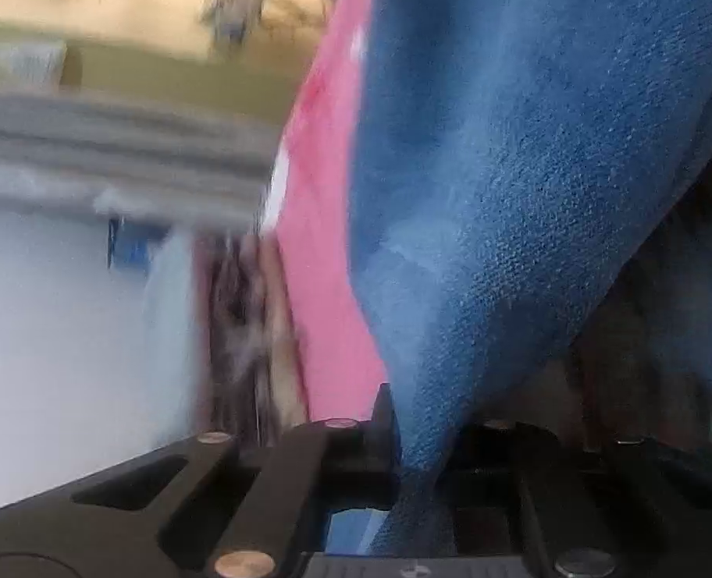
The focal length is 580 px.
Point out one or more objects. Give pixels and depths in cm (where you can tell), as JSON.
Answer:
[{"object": "bedspread", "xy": [328, 192], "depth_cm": 43.4}, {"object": "blue denim leg", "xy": [539, 98]}]

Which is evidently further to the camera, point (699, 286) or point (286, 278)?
point (286, 278)

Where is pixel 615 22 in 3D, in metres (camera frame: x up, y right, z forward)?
(0.047, 0.045, 0.086)

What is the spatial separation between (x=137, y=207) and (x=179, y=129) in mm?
276

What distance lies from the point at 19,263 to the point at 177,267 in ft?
4.565

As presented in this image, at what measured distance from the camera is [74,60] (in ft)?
5.686

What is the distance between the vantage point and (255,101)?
1.883m

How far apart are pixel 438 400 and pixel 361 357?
243 millimetres

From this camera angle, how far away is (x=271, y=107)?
1887 mm

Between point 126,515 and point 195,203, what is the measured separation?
5.246 ft

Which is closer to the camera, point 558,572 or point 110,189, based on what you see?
point 558,572

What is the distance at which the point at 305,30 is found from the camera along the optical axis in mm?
2214

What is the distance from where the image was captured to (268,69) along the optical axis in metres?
1.966

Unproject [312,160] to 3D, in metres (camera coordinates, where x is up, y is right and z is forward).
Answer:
(0.110, -0.038, 0.492)

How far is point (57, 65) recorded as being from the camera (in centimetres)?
168.1

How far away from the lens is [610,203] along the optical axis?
9.6cm

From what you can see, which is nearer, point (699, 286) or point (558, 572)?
point (558, 572)

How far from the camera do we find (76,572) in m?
0.055
